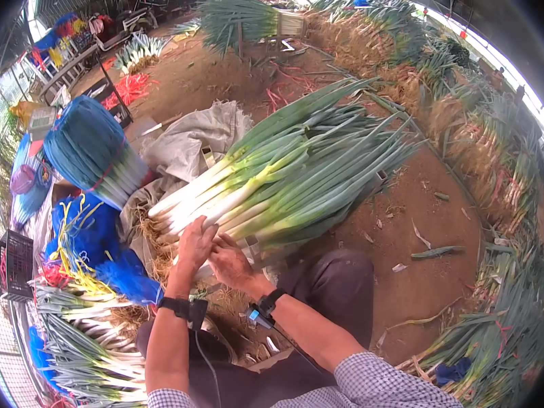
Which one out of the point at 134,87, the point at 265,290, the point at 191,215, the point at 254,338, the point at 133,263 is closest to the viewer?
the point at 265,290

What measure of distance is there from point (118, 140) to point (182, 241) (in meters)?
0.55

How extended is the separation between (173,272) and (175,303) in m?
0.07

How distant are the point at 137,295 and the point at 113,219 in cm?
38.3

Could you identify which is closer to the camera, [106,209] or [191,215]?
[191,215]

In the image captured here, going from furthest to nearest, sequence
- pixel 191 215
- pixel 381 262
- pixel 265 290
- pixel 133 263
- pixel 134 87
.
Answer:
pixel 134 87, pixel 381 262, pixel 133 263, pixel 191 215, pixel 265 290

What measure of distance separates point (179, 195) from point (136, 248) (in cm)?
42.9

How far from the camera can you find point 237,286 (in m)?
0.42

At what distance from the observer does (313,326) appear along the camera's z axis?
338 mm

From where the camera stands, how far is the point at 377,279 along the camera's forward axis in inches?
32.39

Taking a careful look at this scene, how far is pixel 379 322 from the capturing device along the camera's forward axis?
0.73 m

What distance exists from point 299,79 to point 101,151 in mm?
1407

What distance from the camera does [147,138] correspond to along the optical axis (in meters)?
0.95

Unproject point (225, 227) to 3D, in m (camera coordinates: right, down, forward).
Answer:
(-0.120, 0.060, 0.534)

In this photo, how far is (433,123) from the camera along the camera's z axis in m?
1.23

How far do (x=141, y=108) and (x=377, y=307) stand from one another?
1947 millimetres

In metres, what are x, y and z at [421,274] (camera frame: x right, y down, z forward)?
(0.757, 0.347, 0.810)

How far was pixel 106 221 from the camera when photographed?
758 mm

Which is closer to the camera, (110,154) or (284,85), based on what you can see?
(110,154)

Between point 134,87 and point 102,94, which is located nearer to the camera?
point 102,94

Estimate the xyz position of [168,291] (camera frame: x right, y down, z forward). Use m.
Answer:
(-0.201, 0.171, 0.346)

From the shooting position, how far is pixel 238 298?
774 millimetres

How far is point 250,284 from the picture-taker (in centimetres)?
42.6
